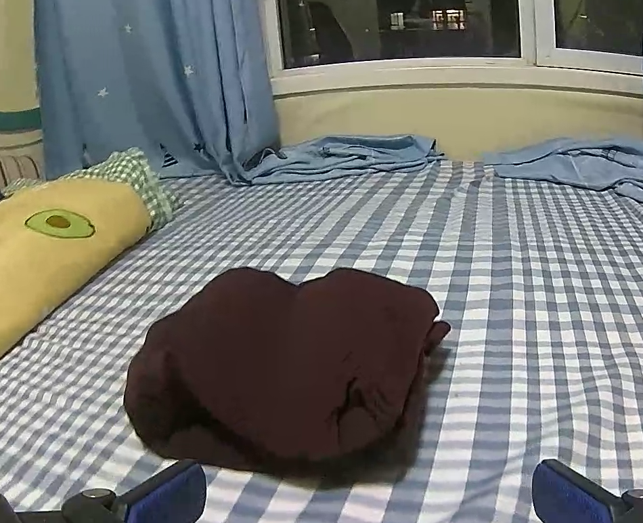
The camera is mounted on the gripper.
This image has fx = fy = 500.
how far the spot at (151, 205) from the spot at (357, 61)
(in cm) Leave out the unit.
78.9
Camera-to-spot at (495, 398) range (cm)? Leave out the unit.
44.6
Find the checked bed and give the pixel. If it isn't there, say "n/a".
(600, 349)
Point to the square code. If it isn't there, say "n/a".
n/a
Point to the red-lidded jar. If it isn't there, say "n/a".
n/a
